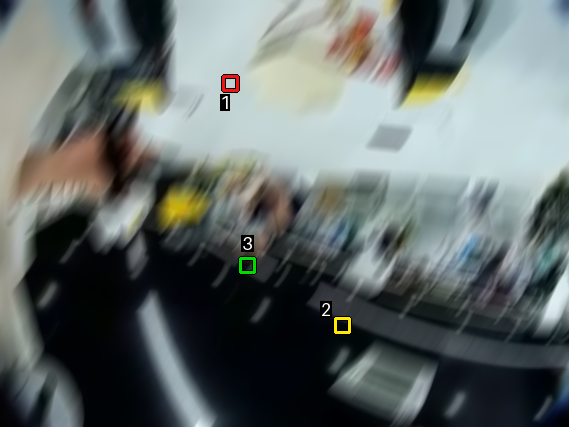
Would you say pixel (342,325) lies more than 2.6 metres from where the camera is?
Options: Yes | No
Yes
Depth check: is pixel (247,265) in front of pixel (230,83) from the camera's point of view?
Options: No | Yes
No
